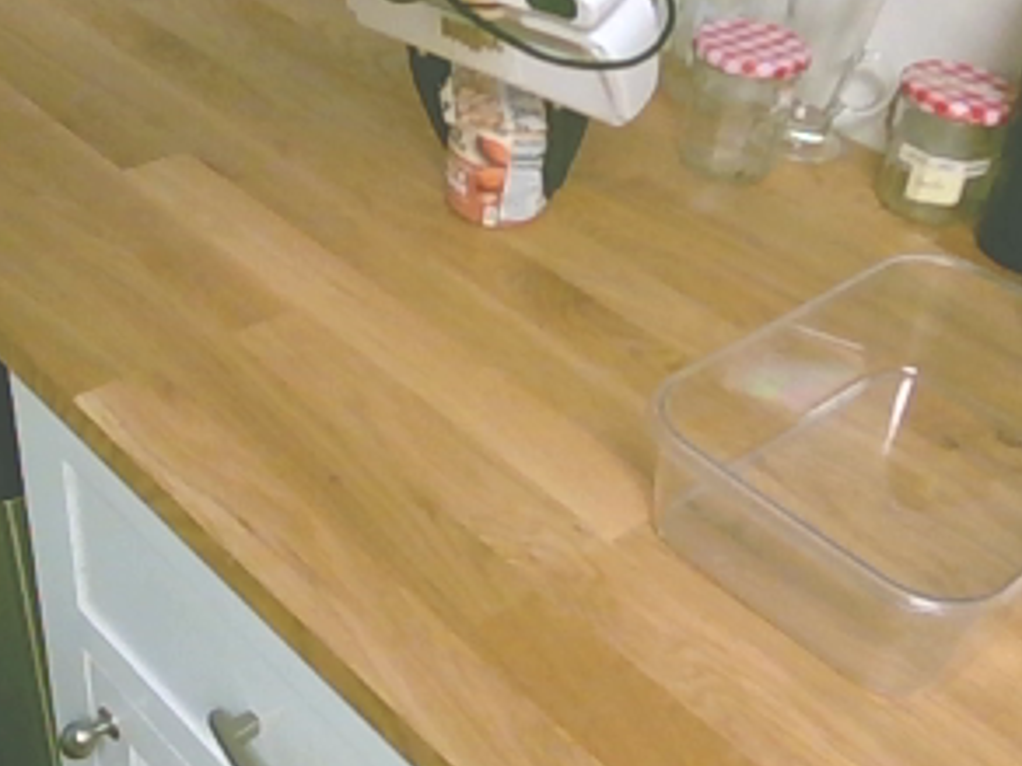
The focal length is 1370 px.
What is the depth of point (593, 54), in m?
0.748
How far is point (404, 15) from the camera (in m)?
0.819
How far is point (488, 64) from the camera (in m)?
0.807
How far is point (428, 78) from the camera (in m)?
0.862
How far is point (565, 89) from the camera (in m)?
0.785
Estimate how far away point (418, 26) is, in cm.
81.8
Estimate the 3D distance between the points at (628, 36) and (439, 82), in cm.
16.1
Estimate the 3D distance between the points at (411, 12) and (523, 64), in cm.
7.8
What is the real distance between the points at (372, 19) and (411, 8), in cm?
3.7
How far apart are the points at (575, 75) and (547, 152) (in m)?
0.084
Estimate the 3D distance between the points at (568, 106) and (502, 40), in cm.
5.6
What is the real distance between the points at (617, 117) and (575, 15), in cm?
7.9
